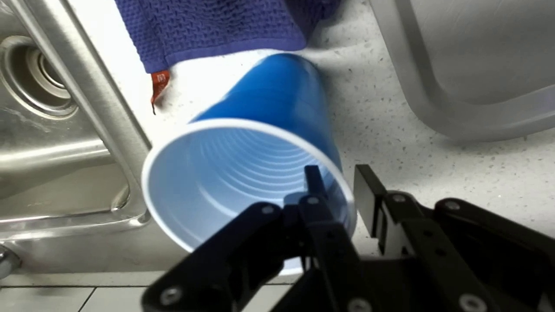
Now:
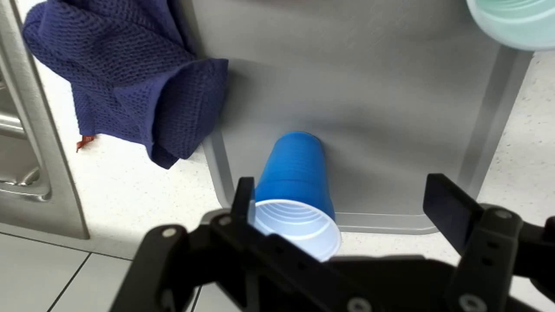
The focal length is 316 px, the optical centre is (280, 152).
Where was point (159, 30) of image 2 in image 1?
out of view
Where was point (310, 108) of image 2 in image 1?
out of view
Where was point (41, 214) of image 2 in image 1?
[148, 244]
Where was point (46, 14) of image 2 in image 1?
out of view
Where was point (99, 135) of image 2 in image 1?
[175, 69]
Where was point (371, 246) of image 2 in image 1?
out of view
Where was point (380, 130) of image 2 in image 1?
out of view
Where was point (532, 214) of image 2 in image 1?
out of view
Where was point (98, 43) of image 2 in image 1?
out of view
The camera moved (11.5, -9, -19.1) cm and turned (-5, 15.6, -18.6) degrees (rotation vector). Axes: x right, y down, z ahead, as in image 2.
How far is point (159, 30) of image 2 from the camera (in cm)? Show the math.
In image 1: out of view, so can't triangulate
Estimated depth ≈ 26.7 cm
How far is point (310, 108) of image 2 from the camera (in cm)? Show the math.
In image 1: out of view, so can't triangulate
Estimated depth ≈ 32.8 cm
